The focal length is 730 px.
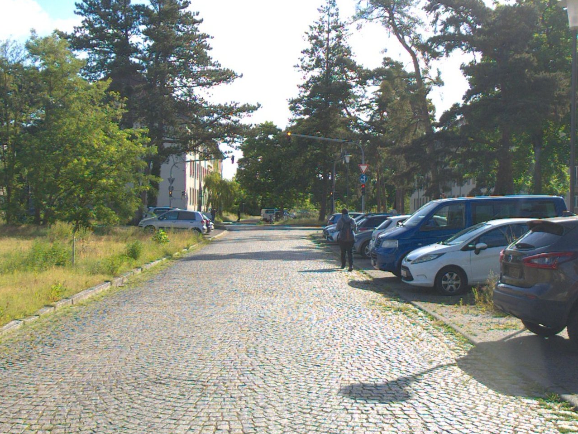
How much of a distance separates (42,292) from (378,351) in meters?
7.05

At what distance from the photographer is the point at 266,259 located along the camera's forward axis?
23.2 metres

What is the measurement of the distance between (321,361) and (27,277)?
920cm

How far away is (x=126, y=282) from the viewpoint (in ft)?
55.6

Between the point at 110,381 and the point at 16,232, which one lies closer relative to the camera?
the point at 110,381

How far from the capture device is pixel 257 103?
204 feet

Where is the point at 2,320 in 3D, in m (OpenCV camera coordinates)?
(-3.79, 1.31, 9.70)

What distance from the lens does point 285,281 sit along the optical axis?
16411 millimetres

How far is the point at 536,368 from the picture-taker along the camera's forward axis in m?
7.59

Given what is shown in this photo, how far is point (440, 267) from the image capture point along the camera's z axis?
14740mm

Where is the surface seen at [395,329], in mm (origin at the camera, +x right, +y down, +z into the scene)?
(1463, 1464, 10027)

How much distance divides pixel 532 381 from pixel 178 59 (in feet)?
183

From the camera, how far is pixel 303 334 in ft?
30.2

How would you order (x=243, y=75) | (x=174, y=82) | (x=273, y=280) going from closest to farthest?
(x=273, y=280) < (x=174, y=82) < (x=243, y=75)

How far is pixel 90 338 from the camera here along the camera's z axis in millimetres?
9060

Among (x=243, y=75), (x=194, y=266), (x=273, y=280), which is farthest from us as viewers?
(x=243, y=75)

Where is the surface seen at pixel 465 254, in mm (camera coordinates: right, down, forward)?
(3573, 725, 14785)

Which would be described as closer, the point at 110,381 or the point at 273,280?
the point at 110,381

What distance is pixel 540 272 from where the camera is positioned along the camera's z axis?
864 cm

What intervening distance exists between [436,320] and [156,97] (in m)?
48.9

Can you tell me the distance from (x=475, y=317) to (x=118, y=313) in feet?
18.3

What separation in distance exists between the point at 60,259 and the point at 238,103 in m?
45.7

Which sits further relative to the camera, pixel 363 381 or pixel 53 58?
pixel 53 58
